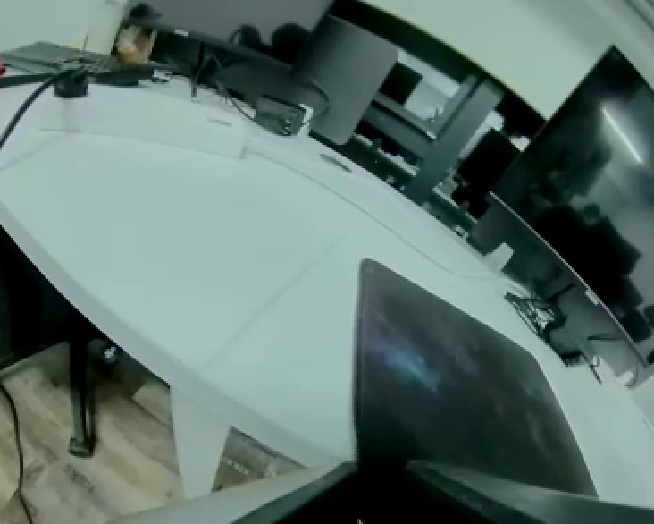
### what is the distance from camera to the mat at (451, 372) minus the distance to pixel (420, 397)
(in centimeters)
3.1

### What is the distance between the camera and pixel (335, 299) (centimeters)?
17.4

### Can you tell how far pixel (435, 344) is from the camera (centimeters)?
17.8

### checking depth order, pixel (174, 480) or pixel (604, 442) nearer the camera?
pixel (604, 442)

